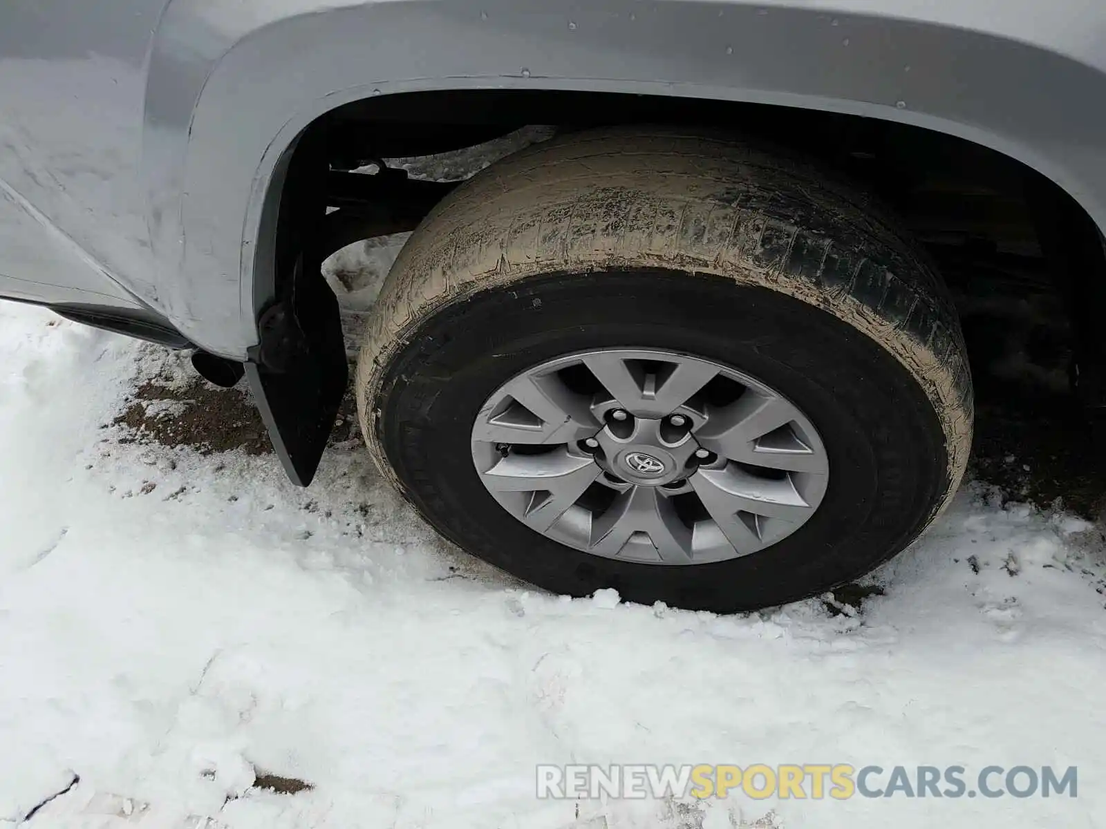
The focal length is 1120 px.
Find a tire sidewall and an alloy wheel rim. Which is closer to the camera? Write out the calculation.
Tire sidewall: at (688, 324), depth ≈ 127.9 cm
Alloy wheel rim: at (650, 458), depth ≈ 143.9 cm
Comparison: 127.9 < 143.9
Closer: tire sidewall
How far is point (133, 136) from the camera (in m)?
1.194
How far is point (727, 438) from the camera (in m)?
1.392
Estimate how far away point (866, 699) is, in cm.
152.5
